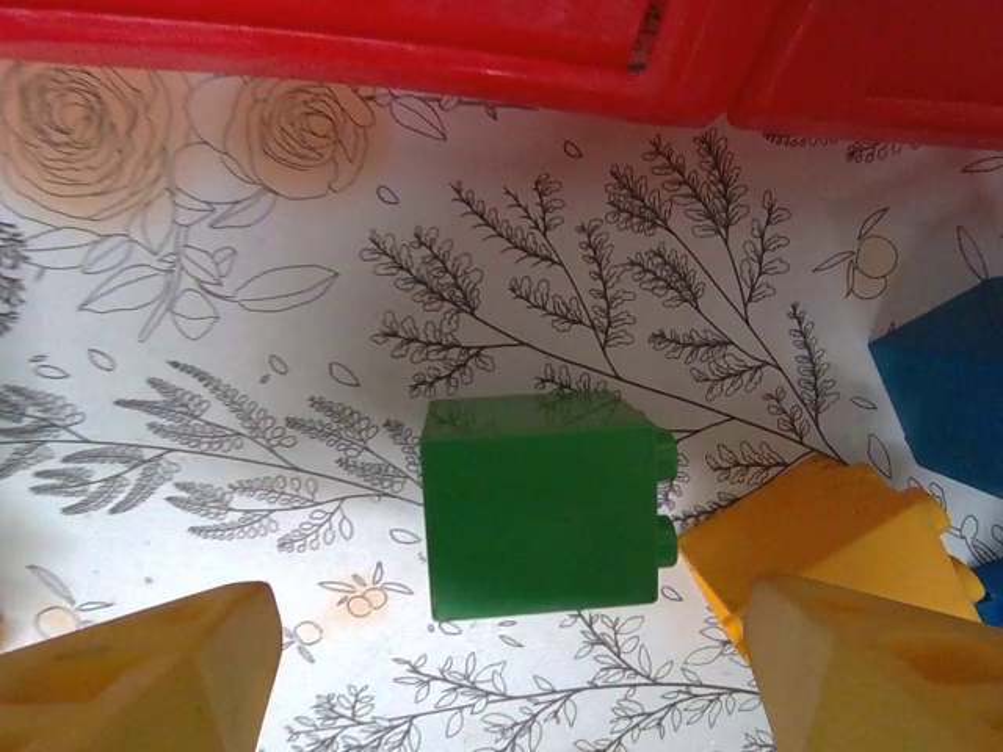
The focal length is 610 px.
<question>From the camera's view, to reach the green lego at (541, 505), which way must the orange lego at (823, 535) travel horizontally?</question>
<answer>left</answer>
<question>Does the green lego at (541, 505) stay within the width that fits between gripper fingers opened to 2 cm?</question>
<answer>no</answer>
